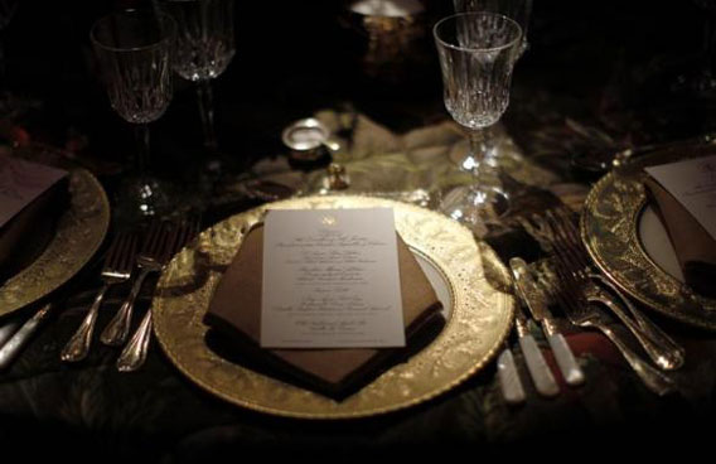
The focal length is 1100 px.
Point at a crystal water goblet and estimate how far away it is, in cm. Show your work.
Location: (477, 98)
Opposite edges: (477, 13), (479, 225)
Size in the image = √((479 - 477)² + (225 - 13)²) = 212 px
Physical size ≈ 20.3 cm
Distance from the camera = focal length · physical size / size in the image = 1100 · 20.3 / 212 = 105.3 cm
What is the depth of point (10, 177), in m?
1.04
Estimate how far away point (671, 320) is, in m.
0.93
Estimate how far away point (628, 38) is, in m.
1.41
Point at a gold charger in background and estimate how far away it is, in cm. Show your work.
Location: (393, 385)
Opposite edges: (154, 324), (512, 309)
Size in the image = √((512 - 154)² + (324 - 309)²) = 358 px
Physical size ≈ 30.0 cm
Distance from the camera = focal length · physical size / size in the image = 1100 · 30.0 / 358 = 92.2 cm
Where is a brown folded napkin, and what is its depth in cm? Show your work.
Location: (313, 362)
Opposite edges: (204, 319), (434, 334)
Size in the image = √((434 - 204)² + (334 - 319)²) = 230 px
Physical size ≈ 18.8 cm
Distance from the camera = focal length · physical size / size in the image = 1100 · 18.8 / 230 = 89.9 cm
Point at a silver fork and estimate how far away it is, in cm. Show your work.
Location: (588, 274)
Opposite edges: (546, 213), (676, 367)
Size in the image = √((676 - 546)² + (367 - 213)²) = 202 px
Physical size ≈ 17.0 cm
Distance from the camera = focal length · physical size / size in the image = 1100 · 17.0 / 202 = 92.6 cm
